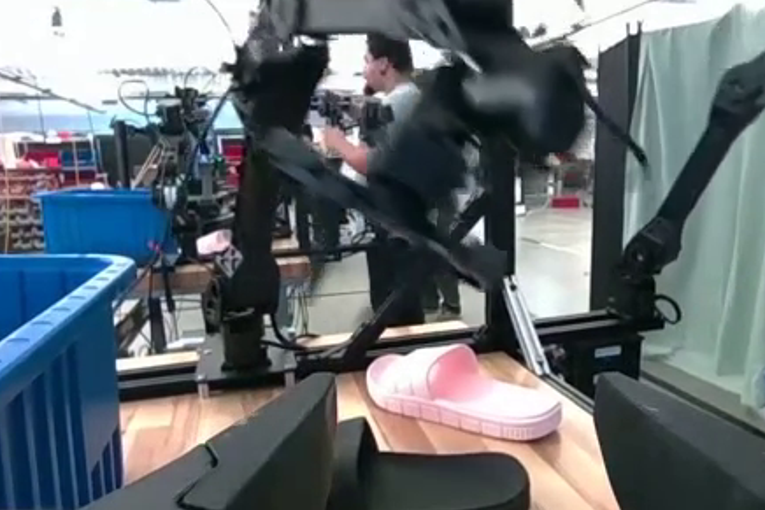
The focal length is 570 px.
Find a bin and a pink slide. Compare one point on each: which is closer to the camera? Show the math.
Bin: pixel (100, 221), depth ≈ 157.0 cm
Pink slide: pixel (432, 386), depth ≈ 59.2 cm
Compare the depths: 59.2 < 157.0
Closer to the camera: pink slide
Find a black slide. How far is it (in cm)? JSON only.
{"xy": [406, 495], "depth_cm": 43.8}
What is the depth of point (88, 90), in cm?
377.8
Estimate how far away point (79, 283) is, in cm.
47.2
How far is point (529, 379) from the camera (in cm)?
70.6
